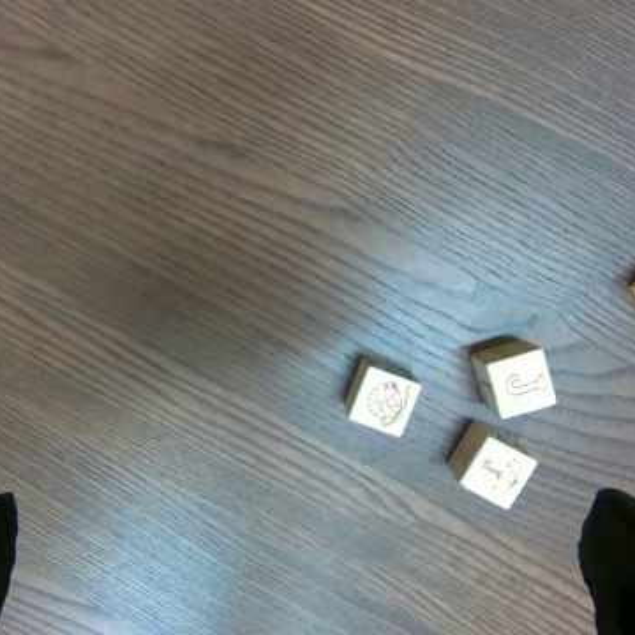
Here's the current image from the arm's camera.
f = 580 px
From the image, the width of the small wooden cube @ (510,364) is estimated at 3.3 cm.
